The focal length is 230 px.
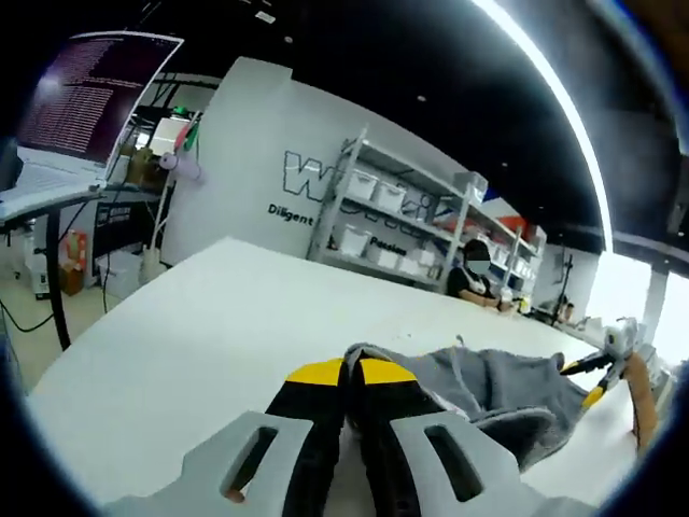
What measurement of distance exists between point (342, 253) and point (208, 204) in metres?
1.523

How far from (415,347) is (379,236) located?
2607mm

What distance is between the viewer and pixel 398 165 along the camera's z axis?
91.64 inches

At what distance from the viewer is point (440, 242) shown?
10.383 feet

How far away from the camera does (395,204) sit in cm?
223.6

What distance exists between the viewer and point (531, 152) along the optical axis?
2093mm

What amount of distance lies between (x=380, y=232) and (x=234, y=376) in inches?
111.81

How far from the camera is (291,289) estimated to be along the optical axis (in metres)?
0.503

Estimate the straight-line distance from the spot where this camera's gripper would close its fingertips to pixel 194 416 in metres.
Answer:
0.131

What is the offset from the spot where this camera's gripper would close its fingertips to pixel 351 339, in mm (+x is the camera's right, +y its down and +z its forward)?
(8, 79, 224)

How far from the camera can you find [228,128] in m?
1.928

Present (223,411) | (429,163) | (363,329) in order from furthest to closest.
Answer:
1. (429,163)
2. (363,329)
3. (223,411)

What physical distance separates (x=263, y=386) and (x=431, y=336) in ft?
1.309

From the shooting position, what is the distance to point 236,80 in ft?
5.805

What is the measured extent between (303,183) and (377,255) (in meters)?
1.172

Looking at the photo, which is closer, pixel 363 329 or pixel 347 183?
pixel 363 329

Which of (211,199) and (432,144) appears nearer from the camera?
(211,199)

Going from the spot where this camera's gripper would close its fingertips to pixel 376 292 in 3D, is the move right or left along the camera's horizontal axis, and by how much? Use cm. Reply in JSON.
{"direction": "right", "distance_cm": 9.7}

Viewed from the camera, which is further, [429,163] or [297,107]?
[429,163]

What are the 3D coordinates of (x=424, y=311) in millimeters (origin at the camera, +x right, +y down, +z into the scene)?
(243, 169, 685)

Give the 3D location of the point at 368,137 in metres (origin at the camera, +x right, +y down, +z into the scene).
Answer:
(0.264, -1.558, 2.647)

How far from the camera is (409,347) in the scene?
0.383 meters

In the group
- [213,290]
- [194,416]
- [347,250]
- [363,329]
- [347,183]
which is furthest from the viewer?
[347,250]

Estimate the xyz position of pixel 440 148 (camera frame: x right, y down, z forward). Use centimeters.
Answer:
(144.4, -171.9, 306.1)

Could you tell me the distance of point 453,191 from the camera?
98.09 inches

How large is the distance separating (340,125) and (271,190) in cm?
116.9

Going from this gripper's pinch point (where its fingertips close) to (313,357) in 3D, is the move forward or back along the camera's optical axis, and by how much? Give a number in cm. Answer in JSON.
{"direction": "forward", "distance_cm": 14.0}
